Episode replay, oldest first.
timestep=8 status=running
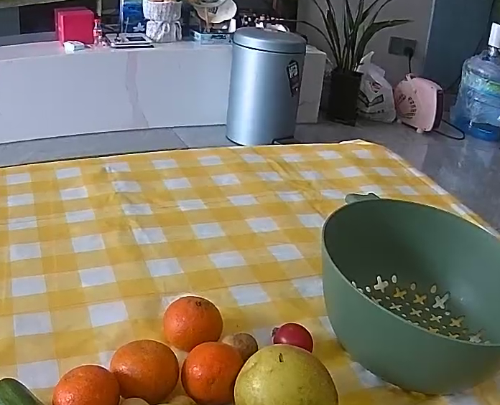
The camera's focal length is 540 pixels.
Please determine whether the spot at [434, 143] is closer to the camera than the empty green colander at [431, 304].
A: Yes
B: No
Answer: B: No
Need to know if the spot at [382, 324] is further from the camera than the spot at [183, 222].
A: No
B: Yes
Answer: A: No
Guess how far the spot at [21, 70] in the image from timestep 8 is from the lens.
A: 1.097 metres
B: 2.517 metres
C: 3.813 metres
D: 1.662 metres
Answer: D: 1.662 metres
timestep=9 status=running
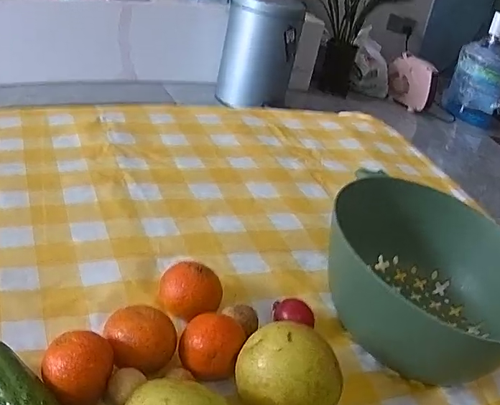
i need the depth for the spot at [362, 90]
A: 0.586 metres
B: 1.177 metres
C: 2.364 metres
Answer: C: 2.364 metres
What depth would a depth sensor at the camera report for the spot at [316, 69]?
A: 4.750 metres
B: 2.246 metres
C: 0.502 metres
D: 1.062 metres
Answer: B: 2.246 metres
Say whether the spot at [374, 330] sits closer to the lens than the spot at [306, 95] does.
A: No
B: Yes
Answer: B: Yes
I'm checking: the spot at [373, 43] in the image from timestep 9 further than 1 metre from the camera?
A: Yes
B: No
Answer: A: Yes
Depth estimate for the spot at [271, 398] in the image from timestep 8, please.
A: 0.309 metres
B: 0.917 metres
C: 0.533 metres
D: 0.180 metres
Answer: A: 0.309 metres
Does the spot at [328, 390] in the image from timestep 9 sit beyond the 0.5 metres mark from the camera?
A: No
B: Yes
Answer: A: No
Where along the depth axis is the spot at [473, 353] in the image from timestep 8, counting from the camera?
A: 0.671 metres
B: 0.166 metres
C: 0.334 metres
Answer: C: 0.334 metres
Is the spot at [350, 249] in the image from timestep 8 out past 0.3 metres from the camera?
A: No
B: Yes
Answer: B: Yes
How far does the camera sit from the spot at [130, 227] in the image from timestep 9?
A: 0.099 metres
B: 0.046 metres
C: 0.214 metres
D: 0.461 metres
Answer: D: 0.461 metres
